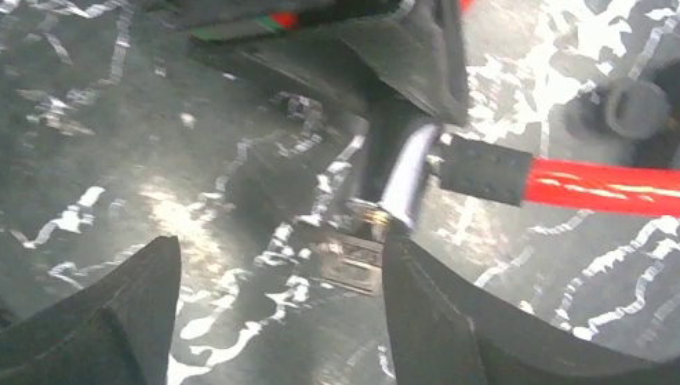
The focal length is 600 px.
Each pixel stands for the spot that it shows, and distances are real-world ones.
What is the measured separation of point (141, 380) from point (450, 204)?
0.681 ft

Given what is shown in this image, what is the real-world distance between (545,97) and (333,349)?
0.520 feet

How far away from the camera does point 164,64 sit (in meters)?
0.270

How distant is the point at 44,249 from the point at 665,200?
0.823 feet

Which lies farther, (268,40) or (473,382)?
(268,40)

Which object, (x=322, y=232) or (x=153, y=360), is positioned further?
(x=322, y=232)

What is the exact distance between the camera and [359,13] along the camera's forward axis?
125 mm

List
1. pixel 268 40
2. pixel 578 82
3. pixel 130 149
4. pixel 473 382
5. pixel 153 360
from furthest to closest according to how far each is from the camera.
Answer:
pixel 578 82 → pixel 130 149 → pixel 268 40 → pixel 153 360 → pixel 473 382

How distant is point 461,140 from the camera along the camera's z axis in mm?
184

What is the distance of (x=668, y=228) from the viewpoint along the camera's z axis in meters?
0.308

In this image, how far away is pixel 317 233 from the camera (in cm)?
28.7

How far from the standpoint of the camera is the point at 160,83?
0.270 metres

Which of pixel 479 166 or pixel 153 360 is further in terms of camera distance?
pixel 479 166

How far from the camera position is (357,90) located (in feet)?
0.632

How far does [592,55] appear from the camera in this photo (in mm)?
294

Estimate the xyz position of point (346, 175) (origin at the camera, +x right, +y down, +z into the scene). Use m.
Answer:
(0.003, -0.008, 0.286)

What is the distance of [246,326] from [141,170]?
0.090 metres

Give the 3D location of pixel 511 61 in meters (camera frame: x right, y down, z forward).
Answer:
(0.080, -0.062, 0.289)

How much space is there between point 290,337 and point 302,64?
0.529 feet

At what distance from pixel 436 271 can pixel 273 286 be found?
7.04 inches

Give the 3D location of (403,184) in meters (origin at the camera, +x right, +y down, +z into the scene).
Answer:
(0.018, -0.003, 0.180)

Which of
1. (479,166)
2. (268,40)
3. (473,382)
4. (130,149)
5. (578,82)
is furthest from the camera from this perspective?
(578,82)

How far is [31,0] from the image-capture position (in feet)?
0.850
